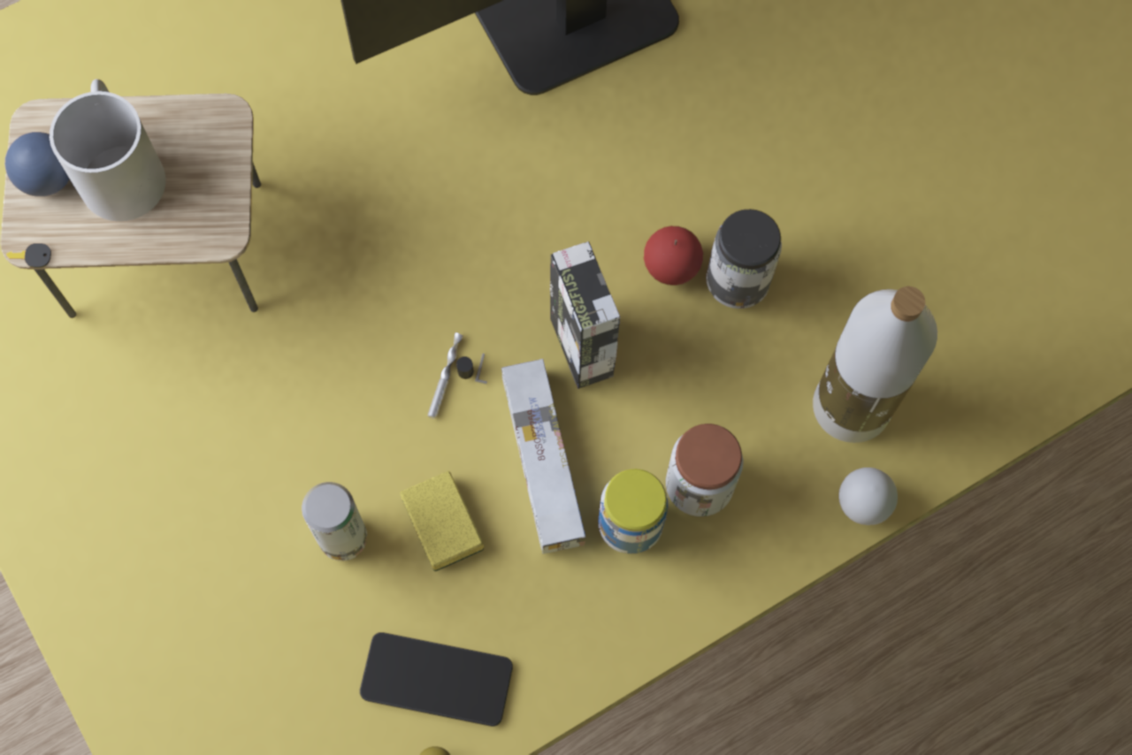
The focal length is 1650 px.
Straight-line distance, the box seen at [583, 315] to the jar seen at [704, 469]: 0.20 metres.
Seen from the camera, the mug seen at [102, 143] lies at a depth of 1.73 metres.
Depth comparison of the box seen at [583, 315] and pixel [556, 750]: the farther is pixel [556, 750].
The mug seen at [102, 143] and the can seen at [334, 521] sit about 0.47 metres from each other.
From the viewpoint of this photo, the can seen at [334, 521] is 1.66 metres away.
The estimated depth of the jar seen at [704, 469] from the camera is 1.71 metres.
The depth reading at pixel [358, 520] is 1.71 metres.
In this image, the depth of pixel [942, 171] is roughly 1.95 metres.
